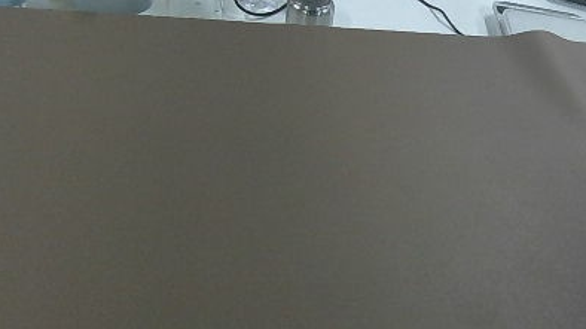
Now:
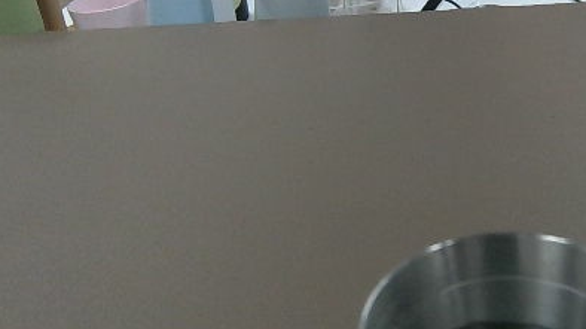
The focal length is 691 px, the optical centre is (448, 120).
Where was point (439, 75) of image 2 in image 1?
[259, 119]
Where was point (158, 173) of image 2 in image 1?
out of view
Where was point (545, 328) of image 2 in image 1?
out of view
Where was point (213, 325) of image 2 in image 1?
out of view
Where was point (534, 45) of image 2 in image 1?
[347, 88]
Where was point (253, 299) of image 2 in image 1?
out of view
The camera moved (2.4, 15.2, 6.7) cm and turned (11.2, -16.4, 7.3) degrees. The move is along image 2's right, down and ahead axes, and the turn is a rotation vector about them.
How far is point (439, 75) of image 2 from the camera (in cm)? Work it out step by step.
Match in image 1: (259, 119)
Lens distortion: small
Corrected for the turn = (259, 119) rotated by (-11.2, 16.4, -7.3) degrees = (470, 265)
Parallax in y = 265 - 75 = 190 px
Pixels from centre = 265 - 120 = 145 px
Depth = (focal length * move down - pixels from centre * move ahead) / parallax = (691 * 15.2 - 145 * 6.7) / 190 = (10503.2 - 971.5) / 190 = 9531.7 / 190 = 50.2 cm
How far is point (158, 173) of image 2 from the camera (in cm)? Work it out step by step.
Match in image 1: out of view, so can't triangulate
Depth ~ 38.4 cm
